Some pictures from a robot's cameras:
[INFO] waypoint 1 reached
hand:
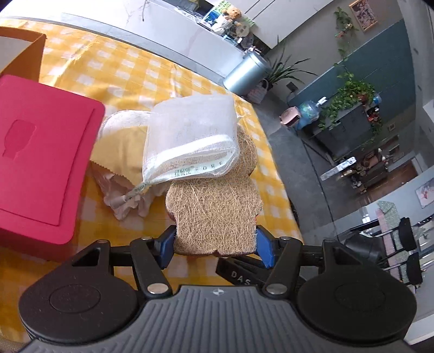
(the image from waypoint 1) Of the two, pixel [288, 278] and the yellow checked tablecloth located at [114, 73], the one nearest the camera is pixel [288, 278].
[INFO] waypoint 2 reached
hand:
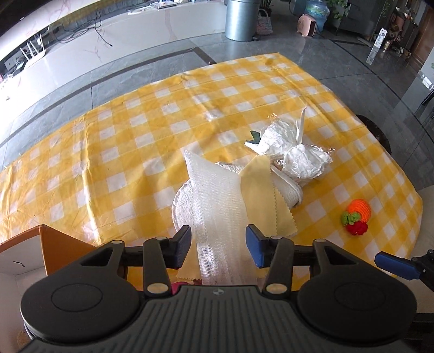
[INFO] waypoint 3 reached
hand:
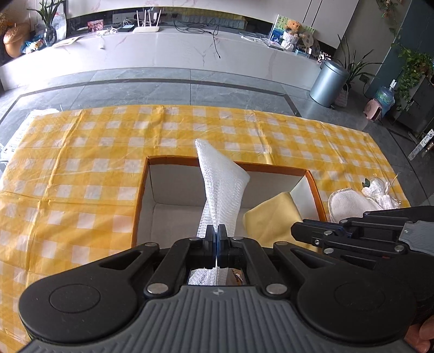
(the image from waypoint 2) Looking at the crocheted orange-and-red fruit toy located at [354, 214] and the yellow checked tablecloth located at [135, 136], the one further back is the yellow checked tablecloth.
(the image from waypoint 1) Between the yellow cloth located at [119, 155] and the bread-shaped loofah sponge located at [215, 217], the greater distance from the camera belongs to the yellow cloth.
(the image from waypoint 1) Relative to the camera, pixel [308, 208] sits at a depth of 1.603 m.
